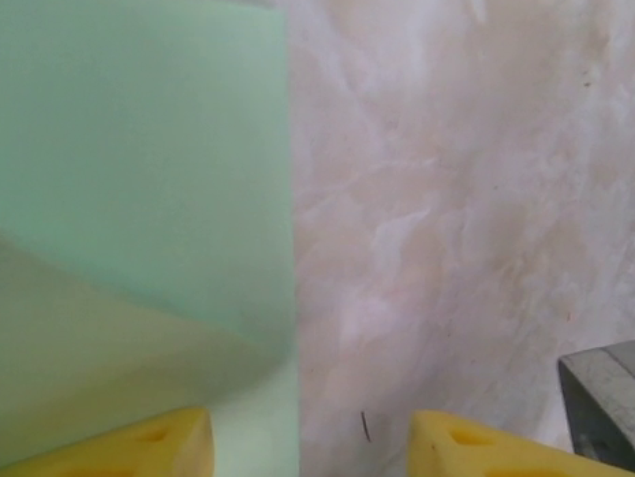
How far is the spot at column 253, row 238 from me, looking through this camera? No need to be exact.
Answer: Estimated at 10 centimeters.
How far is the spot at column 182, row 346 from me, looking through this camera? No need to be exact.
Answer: Estimated at 9 centimeters.
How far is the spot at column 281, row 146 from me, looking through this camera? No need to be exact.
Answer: Estimated at 10 centimeters.
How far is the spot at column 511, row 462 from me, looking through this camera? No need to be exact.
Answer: Estimated at 7 centimeters.
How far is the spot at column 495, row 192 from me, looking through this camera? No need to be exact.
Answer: Estimated at 16 centimeters.
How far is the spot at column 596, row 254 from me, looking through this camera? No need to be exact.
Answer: Estimated at 23 centimeters.
